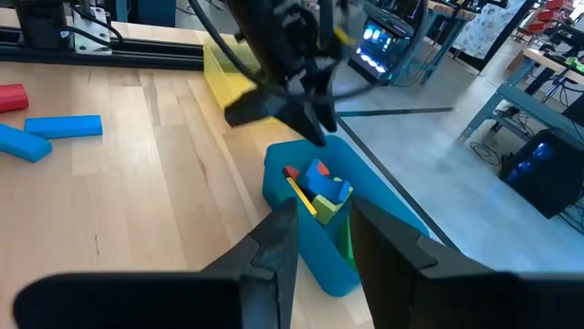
From the fingertips, the distance to the red block at [13, 92] comes to 44.4 centimetres.
The gripper's remaining advance to be level with the teal-blue bin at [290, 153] is 27.7 centimetres.
